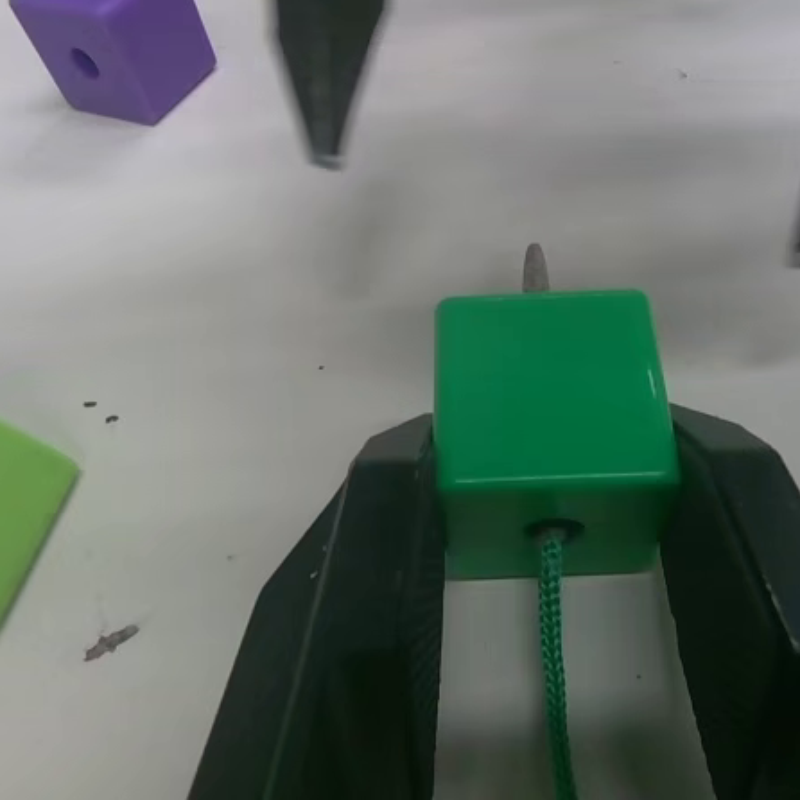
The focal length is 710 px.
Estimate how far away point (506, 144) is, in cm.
15.8
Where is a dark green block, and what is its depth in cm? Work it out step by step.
Position in the image: (547, 413)
Opposite edges: (550, 290), (561, 573)
Size in pixels = √((561 − 550)² + (573 − 290)²) = 283 px
True size ≈ 3.5 cm
Distance = focal length × true size / size in pixels = 710 × 3.5 / 283 = 8.8 cm
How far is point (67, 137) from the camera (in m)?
0.173
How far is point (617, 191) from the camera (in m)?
0.146
